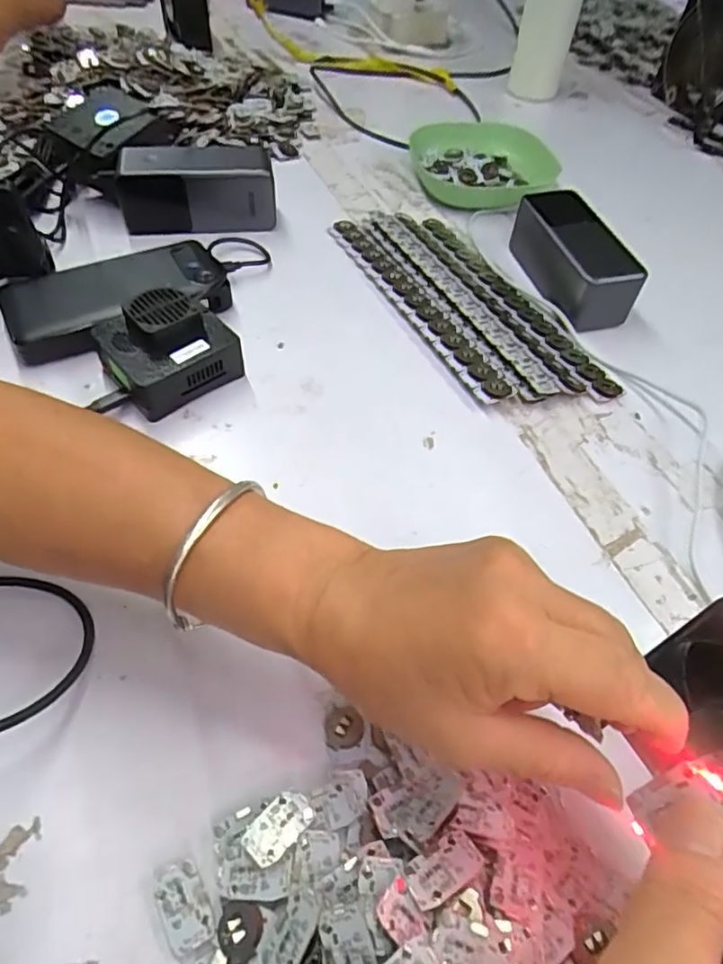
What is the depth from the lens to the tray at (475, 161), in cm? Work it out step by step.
Edge pixels: (412, 167), (560, 164)
Actual span across the line of sight ≈ 15.7 cm
Apparent span = √((560 − 412)² + (167 − 164)²) = 148 px
Focal length ≈ 580 px
Distance from the camera = focal length × actual span / apparent span = 580 × 15.7 / 148 = 61.5 cm
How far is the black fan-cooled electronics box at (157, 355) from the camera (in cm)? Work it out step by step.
Edge pixels: (97, 354), (242, 354)
Actual span across the line of sight ≈ 9.8 cm
Apparent span = 242 − 97 = 145 px
Distance from the camera = focal length × actual span / apparent span = 580 × 9.8 / 145 = 39.2 cm
